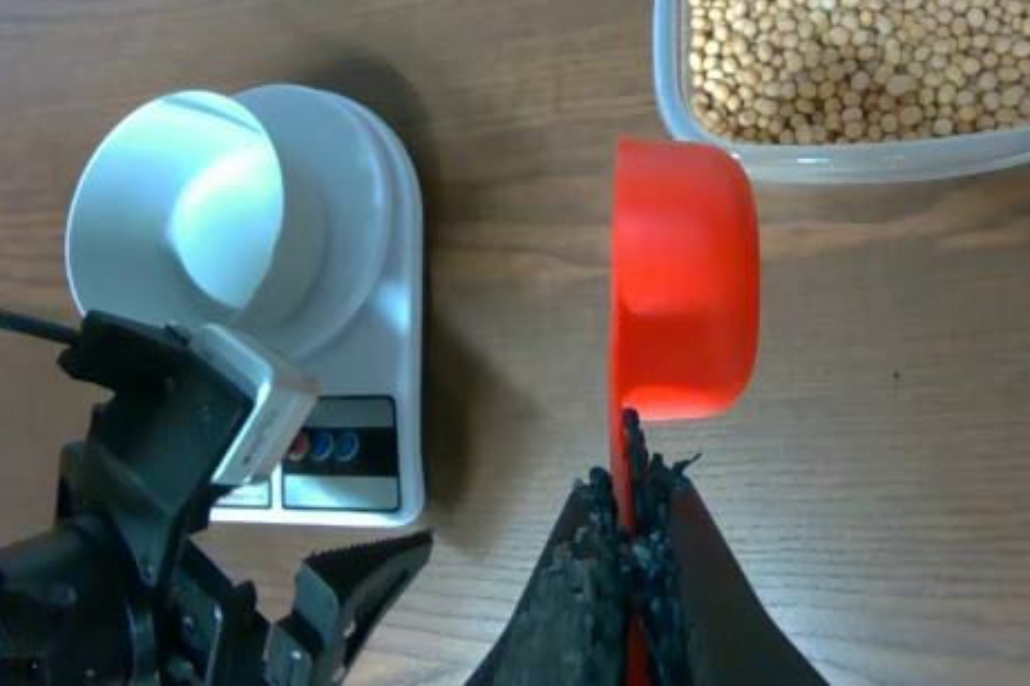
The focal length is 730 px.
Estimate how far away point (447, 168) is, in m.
0.378
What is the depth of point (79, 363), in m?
0.221
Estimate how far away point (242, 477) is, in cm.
24.3
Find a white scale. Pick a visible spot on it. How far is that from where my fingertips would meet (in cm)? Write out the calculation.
Where the fingertips would meet: at (610, 546), depth ≈ 9.5 cm
White scale: at (329, 307), depth ≈ 34.0 cm
Forward = object depth - fingertip depth = 34.0 - 9.5 = 24.5 cm
Right of the fingertips ≈ -13.2 cm
Down from the fingertips ≈ -2.2 cm
Distance = √(forward² + right² + down²) = √(24.5² + (-13.2)² + (-2.2)²) = 27.9 cm
